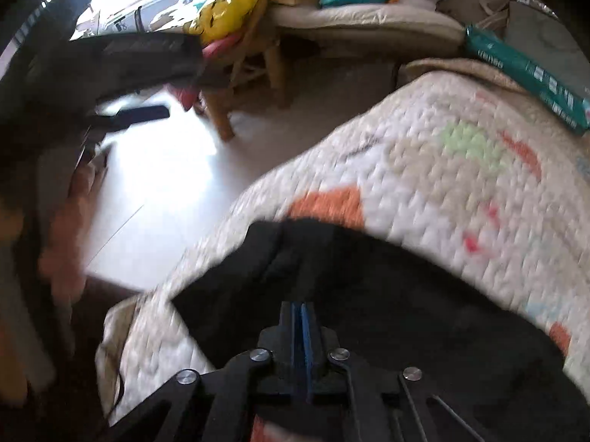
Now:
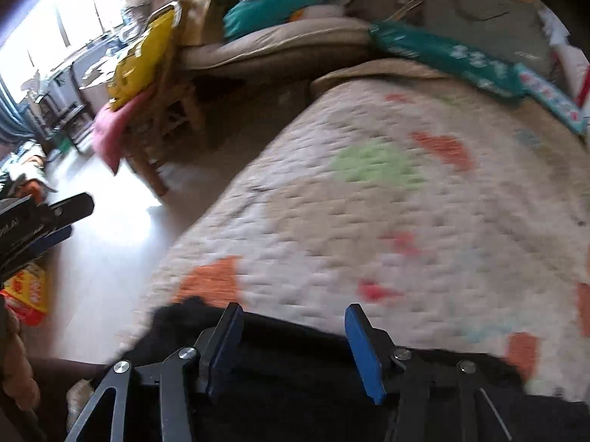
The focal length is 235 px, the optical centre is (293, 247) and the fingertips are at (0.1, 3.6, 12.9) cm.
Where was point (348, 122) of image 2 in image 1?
[447, 105]
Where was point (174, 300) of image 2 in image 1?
[284, 218]
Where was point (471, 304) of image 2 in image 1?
[533, 282]
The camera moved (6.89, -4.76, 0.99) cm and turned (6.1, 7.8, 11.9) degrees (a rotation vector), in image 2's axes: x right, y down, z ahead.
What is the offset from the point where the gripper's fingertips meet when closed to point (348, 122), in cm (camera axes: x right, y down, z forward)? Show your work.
In image 1: (447, 105)
Lens distortion: too large to triangulate
Depth by eye ≈ 27.1 cm
Right of the camera ≈ 7.3 cm
Down from the camera ≈ -16.4 cm
From the fingertips = (right, down, depth) - fingertips = (7.3, -16.4, 27.1) - (0.1, 3.6, 12.9) = (7.2, -20.0, 14.2) cm
Between the fingers? no
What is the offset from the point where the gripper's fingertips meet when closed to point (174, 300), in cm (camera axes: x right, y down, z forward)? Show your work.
In image 1: (284, 218)
Lens distortion: too large to triangulate
Depth by eye ≈ 19.3 cm
Right of the camera ≈ -10.9 cm
Down from the camera ≈ 4.9 cm
From the fingertips = (right, down, depth) - fingertips = (-10.9, 4.9, 19.3) - (0.1, 3.6, 12.9) = (-11.0, 1.3, 6.4) cm
Between the fingers? no
